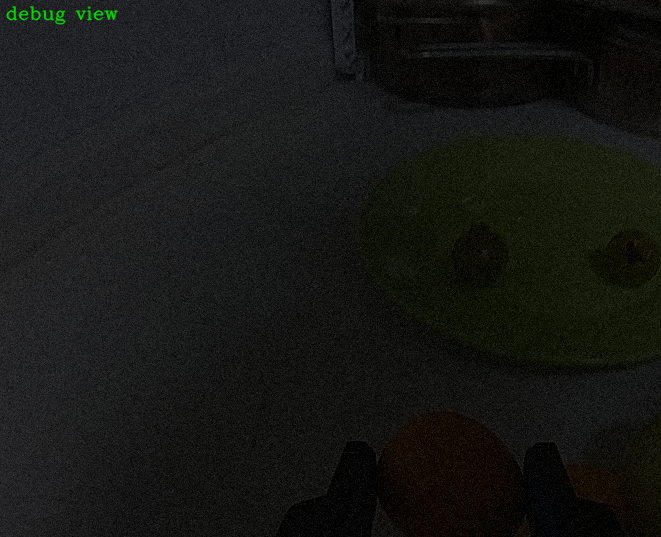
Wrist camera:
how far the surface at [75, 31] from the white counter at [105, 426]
About 30.1 centimetres

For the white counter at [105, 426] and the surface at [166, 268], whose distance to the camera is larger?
The surface at [166, 268]

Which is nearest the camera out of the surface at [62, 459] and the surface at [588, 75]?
The surface at [62, 459]

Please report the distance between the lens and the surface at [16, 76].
About 34.1 centimetres

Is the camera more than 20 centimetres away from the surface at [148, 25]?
Yes

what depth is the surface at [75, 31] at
About 36.2 centimetres

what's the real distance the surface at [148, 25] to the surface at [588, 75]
About 38.0 centimetres

